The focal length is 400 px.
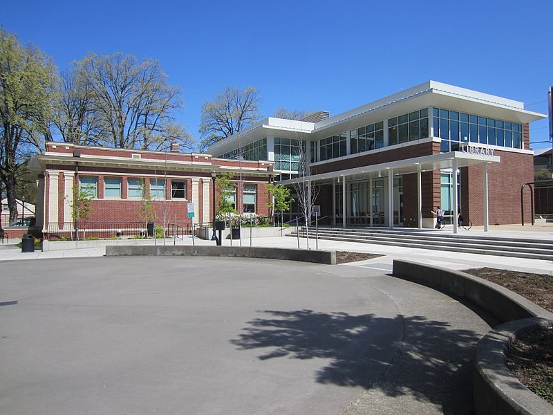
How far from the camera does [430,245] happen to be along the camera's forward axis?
19688mm

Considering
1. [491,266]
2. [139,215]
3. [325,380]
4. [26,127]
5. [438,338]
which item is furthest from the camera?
[26,127]

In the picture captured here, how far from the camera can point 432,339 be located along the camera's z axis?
5.88 metres

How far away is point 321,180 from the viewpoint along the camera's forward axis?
1335 inches

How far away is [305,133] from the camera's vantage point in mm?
37406

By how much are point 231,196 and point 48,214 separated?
1366 centimetres

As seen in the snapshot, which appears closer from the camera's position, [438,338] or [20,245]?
[438,338]

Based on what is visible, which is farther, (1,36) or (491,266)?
(1,36)

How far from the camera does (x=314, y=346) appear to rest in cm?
564

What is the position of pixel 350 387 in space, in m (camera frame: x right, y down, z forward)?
(0.80, 1.95, 4.29)

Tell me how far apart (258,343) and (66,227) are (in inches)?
1036

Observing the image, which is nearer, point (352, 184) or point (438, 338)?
point (438, 338)

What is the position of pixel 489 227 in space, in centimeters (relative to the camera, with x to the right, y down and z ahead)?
(1435, 137, 2664)

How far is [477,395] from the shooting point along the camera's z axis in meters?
3.52

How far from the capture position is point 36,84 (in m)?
36.5

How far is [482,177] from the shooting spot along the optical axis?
29.1 metres

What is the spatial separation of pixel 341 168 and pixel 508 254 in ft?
64.3

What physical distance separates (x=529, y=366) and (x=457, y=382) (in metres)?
0.75

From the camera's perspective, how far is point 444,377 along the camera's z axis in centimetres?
448

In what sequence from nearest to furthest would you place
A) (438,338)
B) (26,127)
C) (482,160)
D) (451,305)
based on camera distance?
1. (438,338)
2. (451,305)
3. (482,160)
4. (26,127)

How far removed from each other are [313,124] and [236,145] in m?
9.66

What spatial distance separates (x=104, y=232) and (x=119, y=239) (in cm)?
421

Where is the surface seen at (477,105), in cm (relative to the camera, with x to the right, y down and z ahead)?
(1402, -712, 2764)
